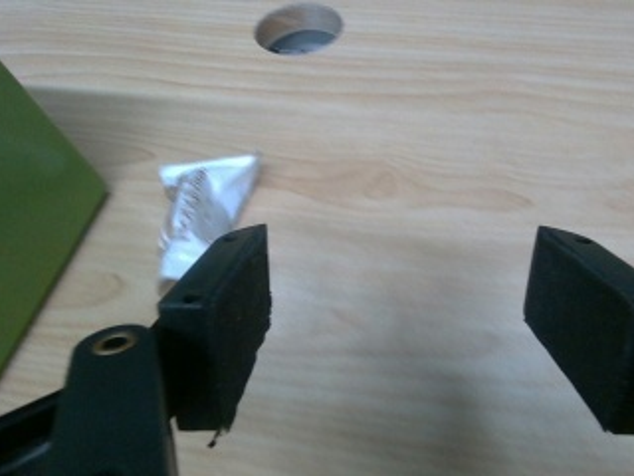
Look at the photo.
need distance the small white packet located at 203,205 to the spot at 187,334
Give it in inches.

4.2 inches.

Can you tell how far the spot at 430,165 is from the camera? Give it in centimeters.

17.7 centimeters.

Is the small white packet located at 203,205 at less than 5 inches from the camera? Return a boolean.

False

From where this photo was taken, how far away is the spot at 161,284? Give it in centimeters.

16.4 centimeters.

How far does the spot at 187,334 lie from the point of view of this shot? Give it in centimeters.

7.1 centimeters.

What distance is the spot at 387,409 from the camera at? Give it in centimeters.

12.8 centimeters.

